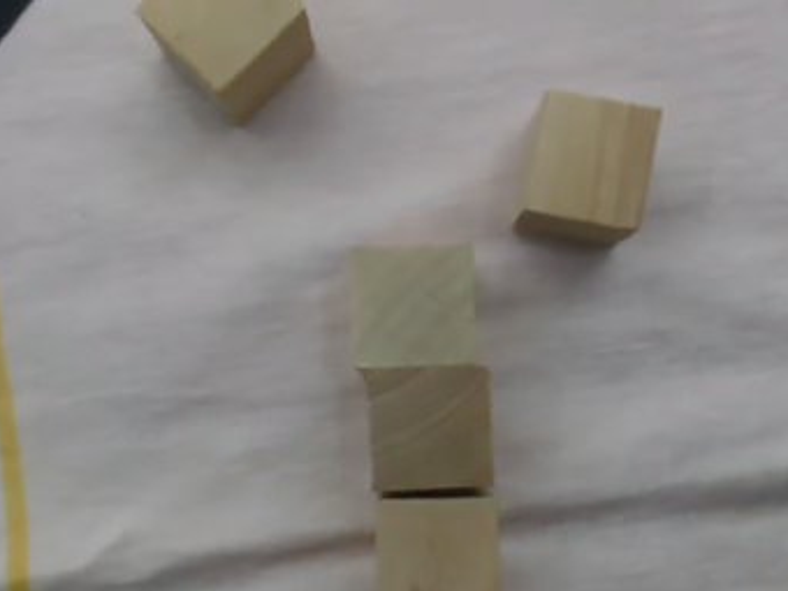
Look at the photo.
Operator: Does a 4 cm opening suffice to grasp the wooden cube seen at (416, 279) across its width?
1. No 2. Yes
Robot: 2. Yes
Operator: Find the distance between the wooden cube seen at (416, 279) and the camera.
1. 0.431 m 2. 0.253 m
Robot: 2. 0.253 m
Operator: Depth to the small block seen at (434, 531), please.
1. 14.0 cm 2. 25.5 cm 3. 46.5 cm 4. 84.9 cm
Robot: 2. 25.5 cm
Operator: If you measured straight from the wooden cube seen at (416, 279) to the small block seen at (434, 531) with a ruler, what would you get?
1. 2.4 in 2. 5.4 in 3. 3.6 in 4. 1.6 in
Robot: 1. 2.4 in
